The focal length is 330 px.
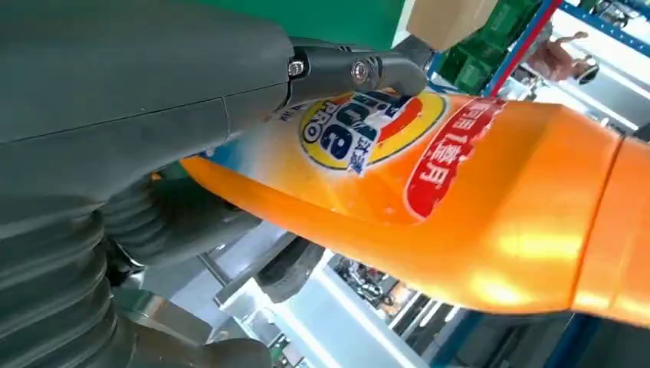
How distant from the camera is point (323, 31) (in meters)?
0.578
